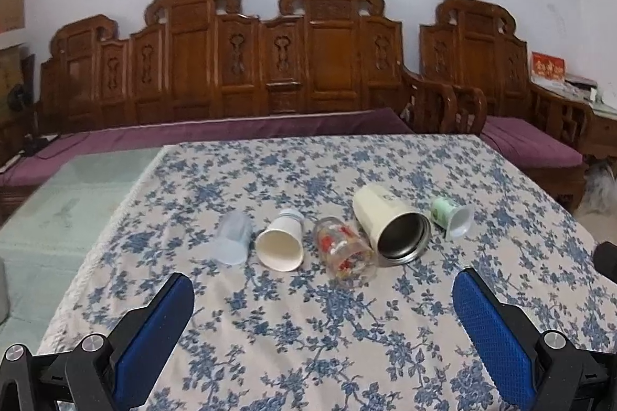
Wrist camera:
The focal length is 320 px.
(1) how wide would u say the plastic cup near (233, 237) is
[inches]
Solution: 2.1 in
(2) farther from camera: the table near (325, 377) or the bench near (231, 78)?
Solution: the bench
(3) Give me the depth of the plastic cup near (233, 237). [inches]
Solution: 18.5 in
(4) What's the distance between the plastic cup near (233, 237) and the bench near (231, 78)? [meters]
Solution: 1.230 m
